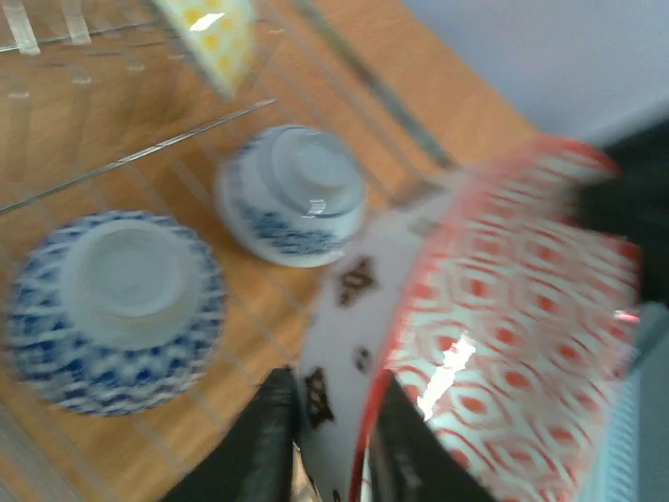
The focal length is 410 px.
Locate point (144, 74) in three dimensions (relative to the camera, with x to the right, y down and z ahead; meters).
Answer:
(-0.159, -0.147, 0.346)

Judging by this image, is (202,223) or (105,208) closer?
(105,208)

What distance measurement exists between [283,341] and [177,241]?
0.393ft

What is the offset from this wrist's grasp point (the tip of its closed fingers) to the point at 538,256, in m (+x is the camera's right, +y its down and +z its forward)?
(0.067, -0.031, 0.038)

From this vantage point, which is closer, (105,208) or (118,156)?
(105,208)

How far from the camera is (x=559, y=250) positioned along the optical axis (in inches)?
5.20

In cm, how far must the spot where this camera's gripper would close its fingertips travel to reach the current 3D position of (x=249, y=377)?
20.0

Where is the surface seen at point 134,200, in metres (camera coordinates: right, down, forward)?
(-0.143, -0.035, 0.296)

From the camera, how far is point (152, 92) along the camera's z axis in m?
0.34

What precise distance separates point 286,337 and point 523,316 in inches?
7.68

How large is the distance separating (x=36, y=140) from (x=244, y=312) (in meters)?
0.19

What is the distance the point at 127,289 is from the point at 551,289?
18.0 cm

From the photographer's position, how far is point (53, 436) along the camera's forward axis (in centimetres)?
21.9

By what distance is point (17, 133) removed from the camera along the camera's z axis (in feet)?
0.91

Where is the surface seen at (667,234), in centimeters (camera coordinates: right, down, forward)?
(8.4, -0.3, 10.2)

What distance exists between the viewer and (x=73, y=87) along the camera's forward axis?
0.31 metres

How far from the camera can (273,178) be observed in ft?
0.89

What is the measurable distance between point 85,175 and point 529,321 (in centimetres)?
29.3

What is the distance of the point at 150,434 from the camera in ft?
0.78

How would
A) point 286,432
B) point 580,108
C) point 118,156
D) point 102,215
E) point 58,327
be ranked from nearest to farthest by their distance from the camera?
point 286,432 < point 58,327 < point 102,215 < point 118,156 < point 580,108

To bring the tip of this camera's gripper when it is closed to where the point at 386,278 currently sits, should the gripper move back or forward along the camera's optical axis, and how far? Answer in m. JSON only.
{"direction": "back", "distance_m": 0.023}

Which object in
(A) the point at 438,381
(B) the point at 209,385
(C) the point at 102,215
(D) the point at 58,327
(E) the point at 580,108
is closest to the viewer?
(A) the point at 438,381

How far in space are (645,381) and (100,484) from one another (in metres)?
0.56

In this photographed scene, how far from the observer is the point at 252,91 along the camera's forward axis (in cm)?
39.5

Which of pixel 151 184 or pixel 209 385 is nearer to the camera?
pixel 209 385

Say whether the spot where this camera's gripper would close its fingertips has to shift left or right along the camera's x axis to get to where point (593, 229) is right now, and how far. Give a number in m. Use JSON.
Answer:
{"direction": "right", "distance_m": 0.069}

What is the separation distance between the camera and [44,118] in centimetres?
29.0
